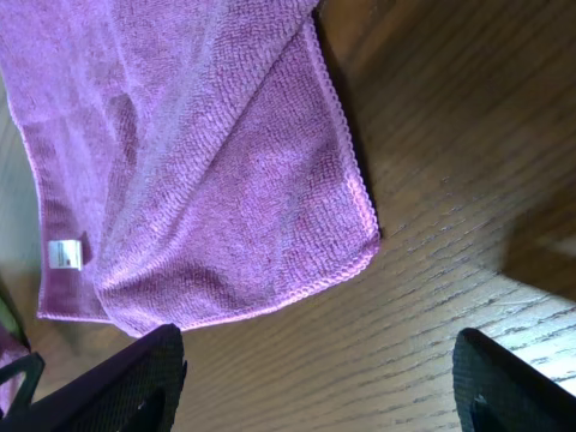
### if the hand moves 5 centimeters straight ahead, does it still fall short of the magenta-pink cloth at pixel (177, 112)
Yes

### Distance from the end of the fingers to the small white tag, please. In centimetres, please.
It's 24.8 centimeters.

### Along the gripper's own up/down axis, how far is the magenta-pink cloth at pixel (177, 112) from the gripper's pointing line, in centimetres?
Should be 4.4 centimeters up.

### How far does the magenta-pink cloth at pixel (177, 112) sit to either side of the jaws, in centimetres?
Looks like 5.5 centimeters to the left.

